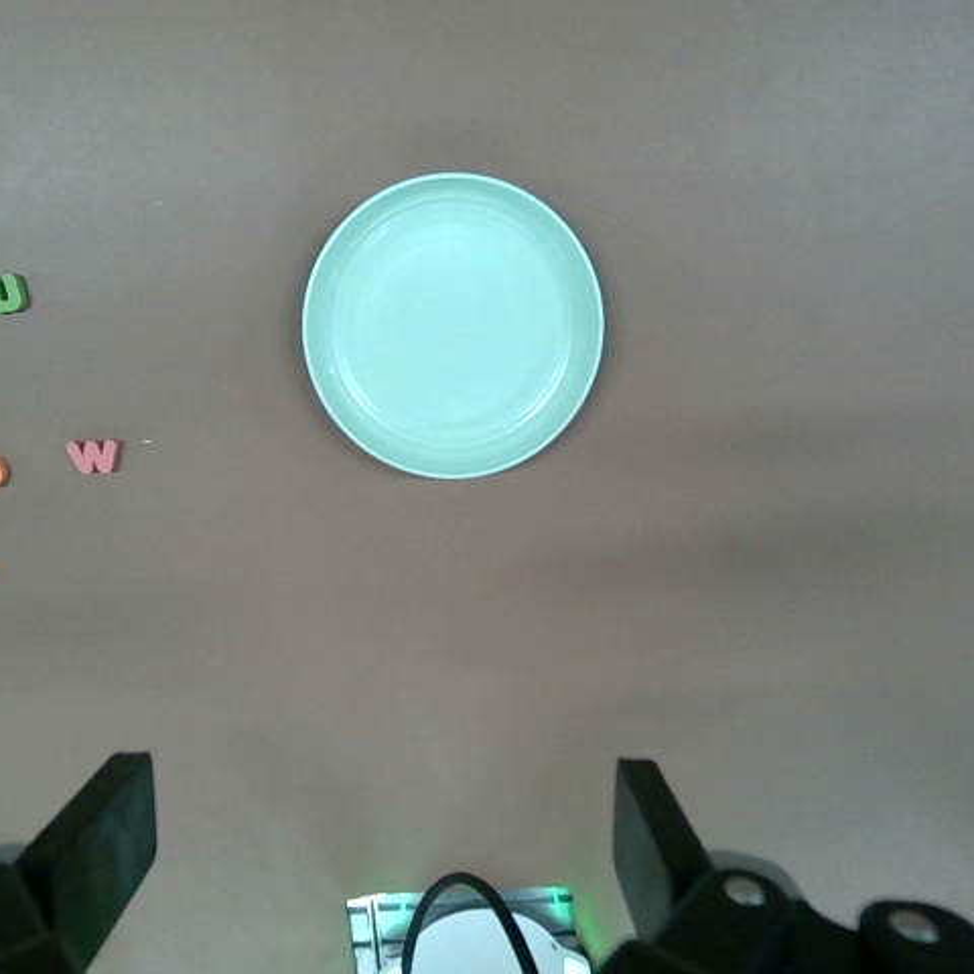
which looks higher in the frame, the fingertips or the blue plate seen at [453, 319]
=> In the frame, the blue plate seen at [453, 319] appears higher than the fingertips.
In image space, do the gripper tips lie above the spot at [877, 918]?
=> Yes.
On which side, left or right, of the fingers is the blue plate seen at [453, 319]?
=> It's right for the blue plate seen at [453, 319].
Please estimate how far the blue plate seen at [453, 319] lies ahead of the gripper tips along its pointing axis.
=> Approx. 15.4 inches.
